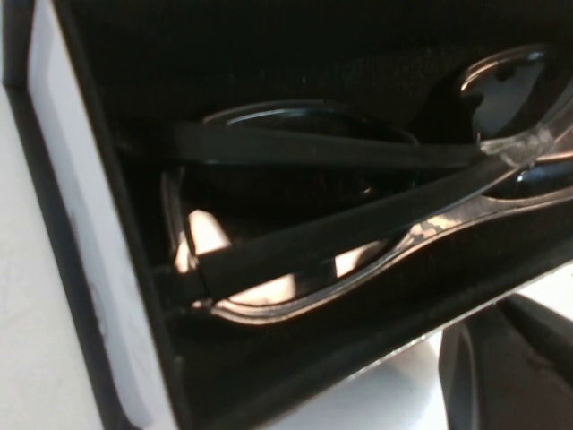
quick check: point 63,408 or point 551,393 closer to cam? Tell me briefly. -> point 551,393
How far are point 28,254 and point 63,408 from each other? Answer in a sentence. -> That's roughly 37 millimeters.
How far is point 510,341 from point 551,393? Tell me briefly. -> Roughly 16 millimeters.
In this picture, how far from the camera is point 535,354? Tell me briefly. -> About 87 millimeters.
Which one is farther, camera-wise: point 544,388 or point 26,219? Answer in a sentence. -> That would be point 26,219.
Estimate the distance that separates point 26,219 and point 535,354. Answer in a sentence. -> It's about 113 millimeters.
